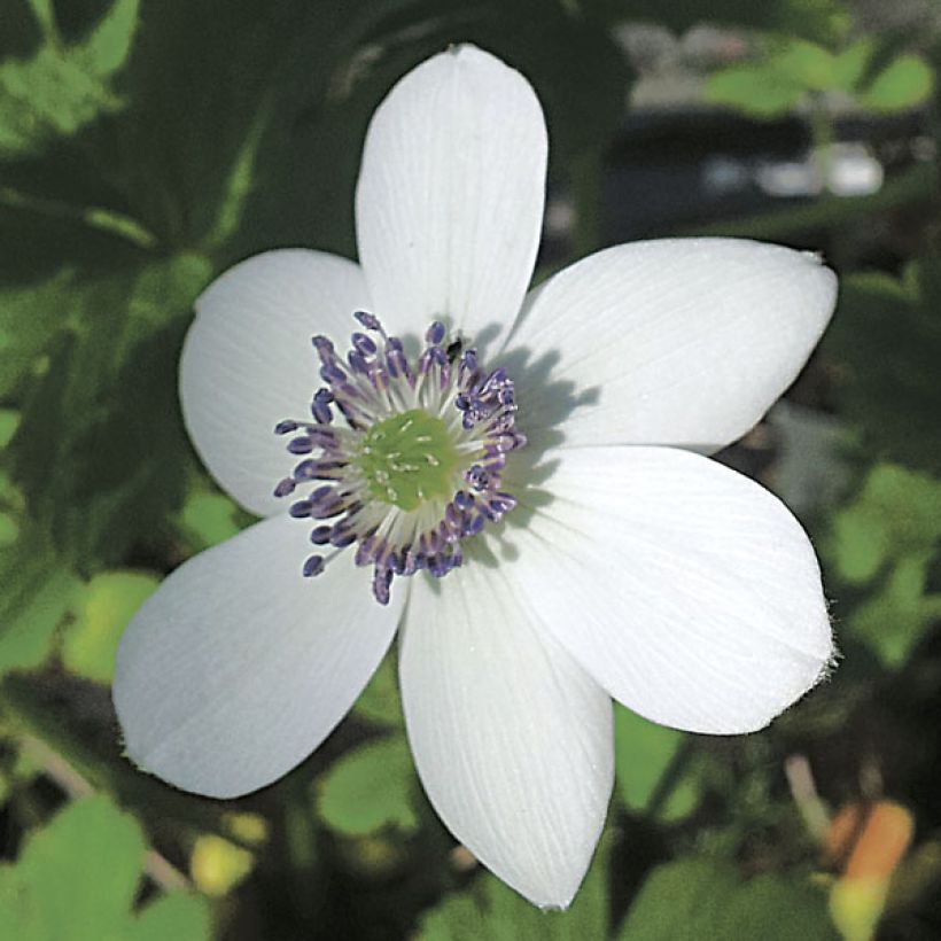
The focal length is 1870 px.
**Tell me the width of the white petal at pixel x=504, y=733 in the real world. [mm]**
I'd say 11 millimetres.

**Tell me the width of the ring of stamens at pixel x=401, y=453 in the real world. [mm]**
I'd say 14 millimetres.

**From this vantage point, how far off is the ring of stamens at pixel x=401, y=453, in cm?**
The camera is 10.7 centimetres from the ring of stamens at pixel x=401, y=453.

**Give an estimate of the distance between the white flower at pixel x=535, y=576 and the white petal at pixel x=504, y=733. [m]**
Just about 0.009 metres.

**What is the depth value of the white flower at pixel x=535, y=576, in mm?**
About 102 millimetres from the camera.

